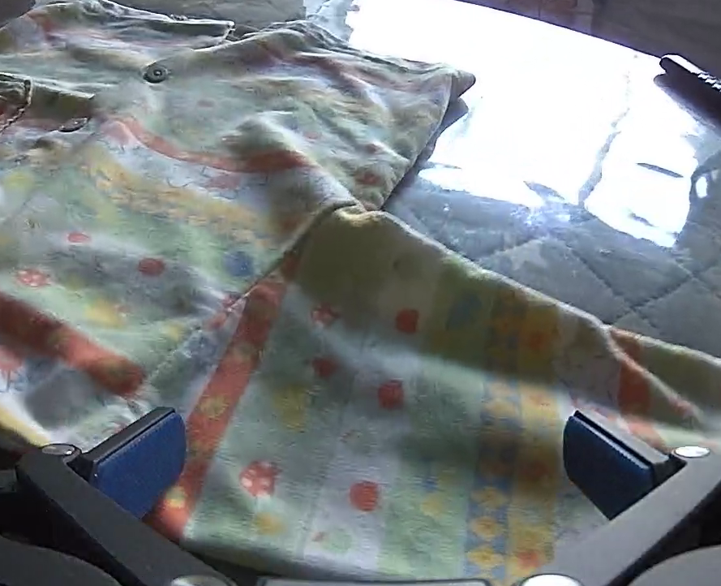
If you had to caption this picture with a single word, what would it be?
Laundry
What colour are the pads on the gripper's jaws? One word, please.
Blue
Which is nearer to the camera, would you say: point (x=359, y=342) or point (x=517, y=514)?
Point (x=517, y=514) is nearer the lens.
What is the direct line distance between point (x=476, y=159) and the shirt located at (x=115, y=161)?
My estimate is 177 mm.
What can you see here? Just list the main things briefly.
Patterned garment, quilted surface, gripper jaws, dark object
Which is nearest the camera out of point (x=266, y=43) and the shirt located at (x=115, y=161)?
The shirt located at (x=115, y=161) sits closer.
